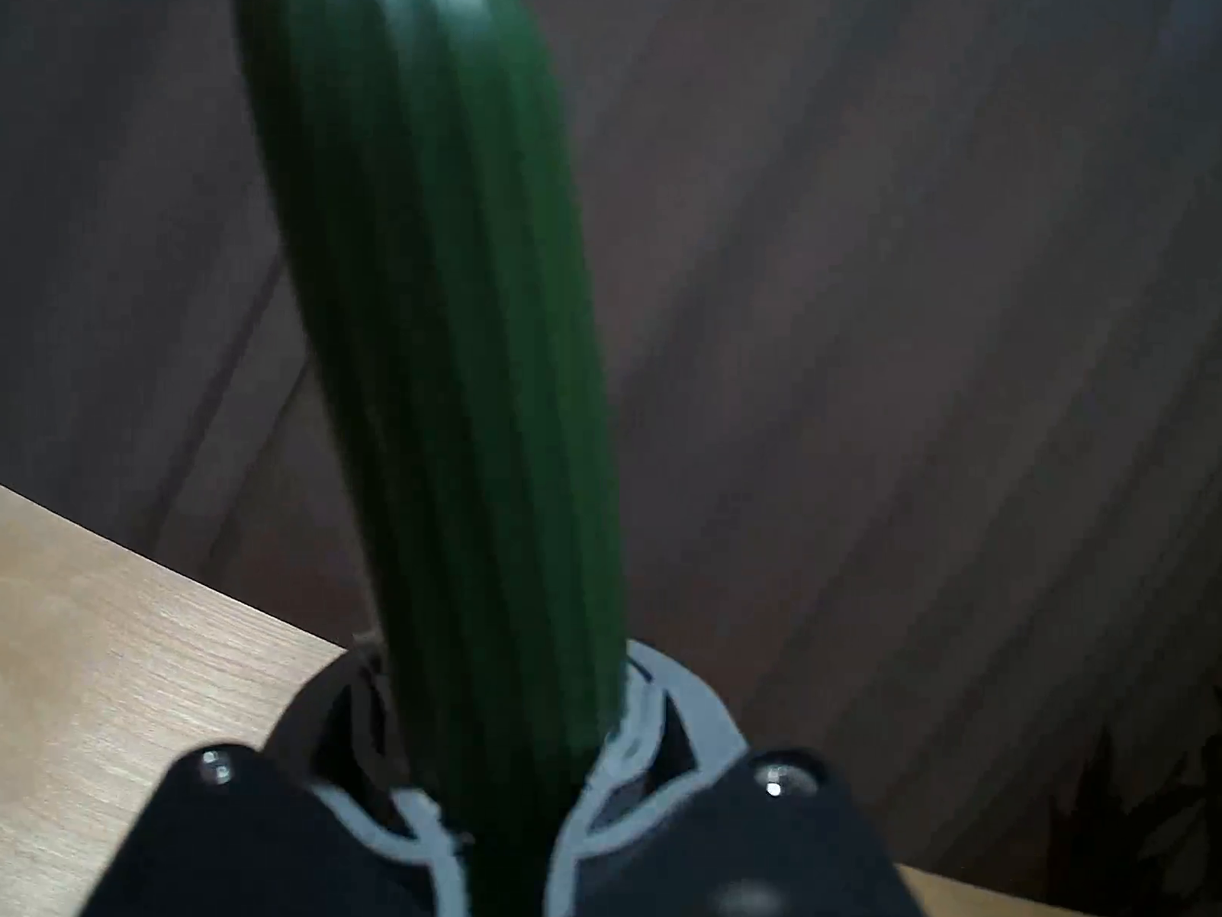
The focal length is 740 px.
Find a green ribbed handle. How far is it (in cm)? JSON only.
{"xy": [394, 62], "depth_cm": 6.1}
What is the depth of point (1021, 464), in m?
1.104
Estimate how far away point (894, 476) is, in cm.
110.7
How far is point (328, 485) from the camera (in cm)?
102.7
